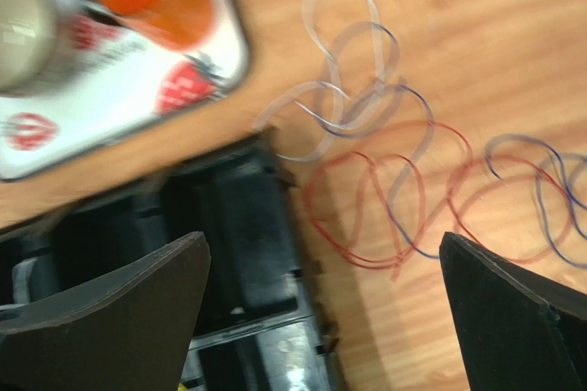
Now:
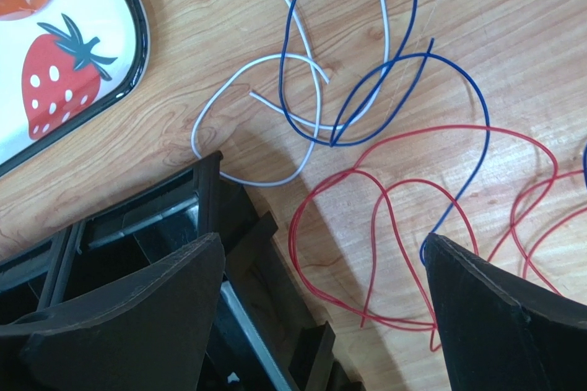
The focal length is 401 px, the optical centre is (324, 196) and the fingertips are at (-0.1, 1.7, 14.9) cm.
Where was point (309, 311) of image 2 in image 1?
[309, 253]
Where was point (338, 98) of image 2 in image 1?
[347, 109]
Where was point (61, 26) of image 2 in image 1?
[197, 57]
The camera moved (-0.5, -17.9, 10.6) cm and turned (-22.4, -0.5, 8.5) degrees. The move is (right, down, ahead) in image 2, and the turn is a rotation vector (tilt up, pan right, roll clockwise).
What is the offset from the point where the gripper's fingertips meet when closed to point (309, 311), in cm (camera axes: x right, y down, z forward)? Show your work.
In image 1: (309, 253)
Lens distortion: small
Without the rotation = (309, 253) rotated by (22.4, 0.5, -8.5) degrees = (309, 96)
Disparity in y = 96 - 311 = -215 px
Pixels from centre = 96 - 196 = -100 px
Depth = (focal length * move down - pixels from centre * move ahead) / disparity = (401 * (-17.9) - (-100) * 10.6) / (-215) = (-7177.9 - (-1060)) / (-215) = -6117.9 / (-215) = 28.5 cm
Right of the camera = (x - centre x) * depth / focal length = (309 - 324) * 28.5 / 401 = -1.1 cm
Down from the camera = (y - centre y) * depth / focal length = (311 - 196) * 28.5 / 401 = 8.2 cm
Offset = (right, down, depth) - fingertips = (-1.1, 8.2, 28.5) - (-0.1, 1.7, 14.9) = (-1.0, 6.5, 13.6) cm
If I closed now, would that point be between the fingertips? no
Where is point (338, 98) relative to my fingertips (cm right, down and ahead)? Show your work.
In image 1: (347, 109)
Lens distortion: small
Without the rotation = (347, 109) rotated by (22.4, 0.5, -8.5) degrees = (326, -84)
Disparity in y = -84 - 98 = -182 px
Pixels from centre = -84 - 196 = -280 px
Depth = (focal length * move down - pixels from centre * move ahead) / disparity = (401 * (-17.9) - (-280) * 10.6) / (-182) = (-7177.9 - (-2968)) / (-182) = -4209.9 / (-182) = 23.1 cm
Right of the camera = (x - centre x) * depth / focal length = (338 - 324) * 23.1 / 401 = 0.8 cm
Down from the camera = (y - centre y) * depth / focal length = (98 - 196) * 23.1 / 401 = -5.6 cm
Offset = (right, down, depth) - fingertips = (0.8, -5.6, 23.1) - (-0.1, 1.7, 14.9) = (0.9, -7.3, 8.2) cm
If I closed now, would that point be between the fingertips? no
